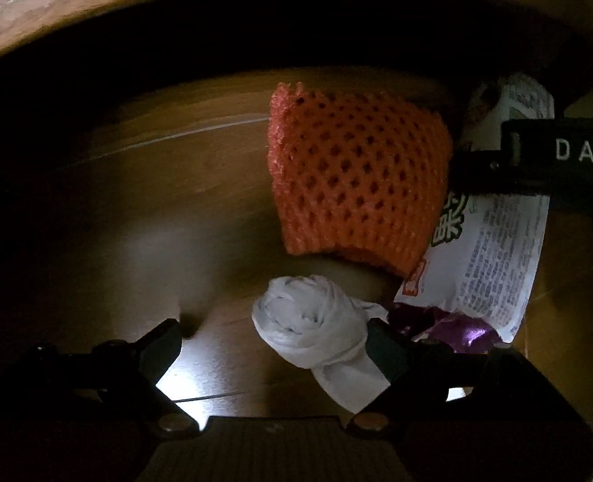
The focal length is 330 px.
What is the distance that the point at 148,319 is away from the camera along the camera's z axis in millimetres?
157

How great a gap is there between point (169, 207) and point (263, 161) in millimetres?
54

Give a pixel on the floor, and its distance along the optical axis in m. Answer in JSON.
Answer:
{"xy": [169, 223], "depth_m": 0.161}

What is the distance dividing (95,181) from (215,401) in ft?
0.45

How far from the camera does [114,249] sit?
156 mm

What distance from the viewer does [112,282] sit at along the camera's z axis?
0.15 m

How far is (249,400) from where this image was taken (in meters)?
0.16

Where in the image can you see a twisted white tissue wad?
(312, 325)

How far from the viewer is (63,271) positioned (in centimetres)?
15.1

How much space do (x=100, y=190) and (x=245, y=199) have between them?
3.12 inches

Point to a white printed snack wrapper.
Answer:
(495,253)

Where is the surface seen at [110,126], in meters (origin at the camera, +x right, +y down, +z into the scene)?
(-0.098, -0.063, 0.151)

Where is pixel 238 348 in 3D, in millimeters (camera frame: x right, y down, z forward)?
(-29, 55, 163)

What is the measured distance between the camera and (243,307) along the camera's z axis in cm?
16.4

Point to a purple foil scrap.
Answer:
(450, 330)

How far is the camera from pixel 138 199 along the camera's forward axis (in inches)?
6.24

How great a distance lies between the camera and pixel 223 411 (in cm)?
15.9

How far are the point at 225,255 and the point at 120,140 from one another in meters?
0.08

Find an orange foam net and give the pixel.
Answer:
(357,178)
